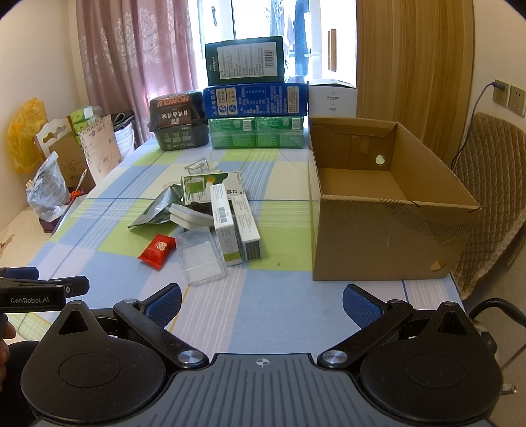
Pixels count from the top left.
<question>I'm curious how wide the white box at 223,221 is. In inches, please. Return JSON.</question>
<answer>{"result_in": 1.0}</answer>
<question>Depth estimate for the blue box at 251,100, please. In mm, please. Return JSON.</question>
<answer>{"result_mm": 585}</answer>
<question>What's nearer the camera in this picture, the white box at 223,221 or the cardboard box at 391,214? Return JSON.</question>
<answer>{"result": "cardboard box"}</answer>
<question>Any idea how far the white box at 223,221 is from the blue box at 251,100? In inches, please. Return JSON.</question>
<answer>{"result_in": 16.7}</answer>
